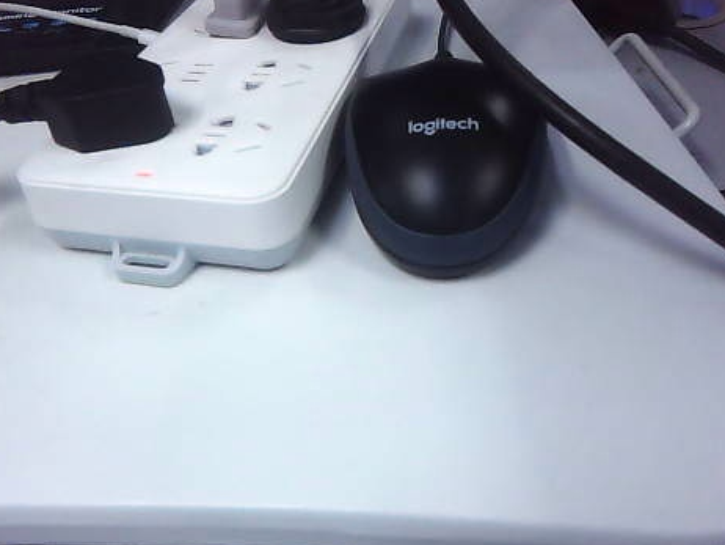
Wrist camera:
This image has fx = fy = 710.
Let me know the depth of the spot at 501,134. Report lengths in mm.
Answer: 210mm.
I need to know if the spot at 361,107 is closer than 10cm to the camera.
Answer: Nope.
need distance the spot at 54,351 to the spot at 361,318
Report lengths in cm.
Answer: 8.8cm.
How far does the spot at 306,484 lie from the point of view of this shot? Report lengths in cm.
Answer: 16.3cm.
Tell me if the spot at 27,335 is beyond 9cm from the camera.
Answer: Yep.
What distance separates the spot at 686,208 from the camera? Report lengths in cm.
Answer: 19.5cm.
